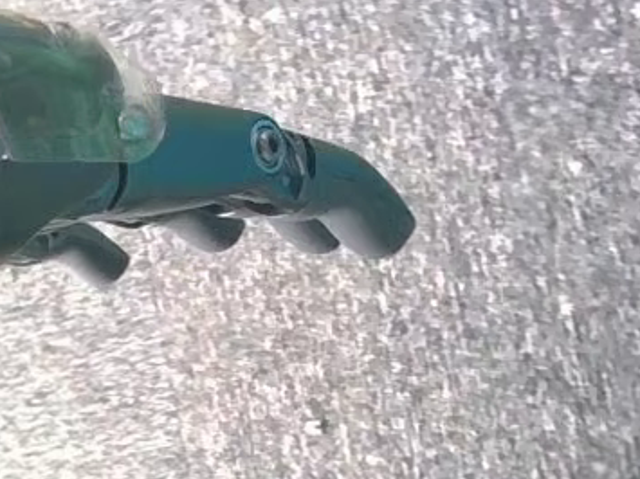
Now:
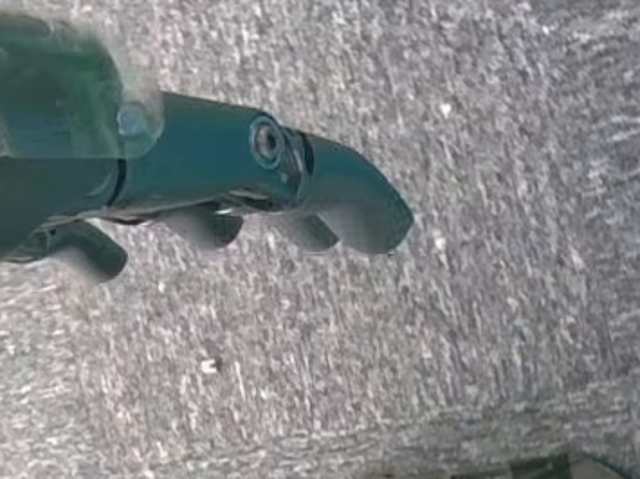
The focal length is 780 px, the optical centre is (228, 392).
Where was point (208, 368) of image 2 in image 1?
[312, 429]
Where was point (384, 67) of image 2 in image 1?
[508, 123]
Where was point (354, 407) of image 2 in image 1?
[467, 478]
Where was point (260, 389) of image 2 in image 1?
[366, 454]
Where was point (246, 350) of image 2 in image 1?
[353, 412]
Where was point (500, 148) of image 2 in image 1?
[636, 209]
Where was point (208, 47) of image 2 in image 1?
[321, 104]
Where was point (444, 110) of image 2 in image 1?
[573, 168]
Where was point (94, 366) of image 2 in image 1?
[196, 421]
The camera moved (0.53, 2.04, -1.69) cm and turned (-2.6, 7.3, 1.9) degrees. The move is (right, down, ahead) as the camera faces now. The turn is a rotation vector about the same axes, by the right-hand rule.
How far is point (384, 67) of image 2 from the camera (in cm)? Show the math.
Same point in image 1: (508, 123)
Lens distortion: small
Without the rotation = (508, 123) rotated by (2.6, -7.3, -1.9) degrees = (395, 86)
Shift in y = 86 − 67 = 19 px
Pixels from centre = 86 − 392 = -306 px
Depth = (focal length × move down − pixels from centre × move ahead) ÷ shift = (780 × 2.04 − (-306) × (-1.69)) ÷ 19 = (1591.2 − 517.14) ÷ 19 = 1074.06 ÷ 19 = 56.5 cm
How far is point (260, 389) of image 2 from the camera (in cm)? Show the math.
Same point in image 1: (366, 454)
Lens distortion: small
Without the rotation = (366, 454) rotated by (2.6, -7.3, -1.9) degrees = (266, 415)
Shift in y = 415 − 389 = 26 px
Pixels from centre = 415 − 392 = 23 px
Depth = (focal length × move down − pixels from centre × move ahead) ÷ shift = (780 × 2.04 − 23 × (-1.69)) ÷ 26 = (1591.2 − (-38.87)) ÷ 26 = 1630.07 ÷ 26 = 62.7 cm
